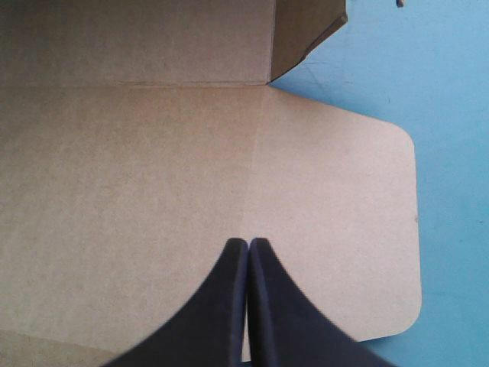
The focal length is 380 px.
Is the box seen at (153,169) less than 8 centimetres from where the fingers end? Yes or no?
no
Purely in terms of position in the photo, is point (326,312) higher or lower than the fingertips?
lower
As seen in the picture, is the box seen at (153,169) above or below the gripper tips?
above
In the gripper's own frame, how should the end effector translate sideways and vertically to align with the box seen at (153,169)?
left by 6.6 centimetres and down by 2.4 centimetres
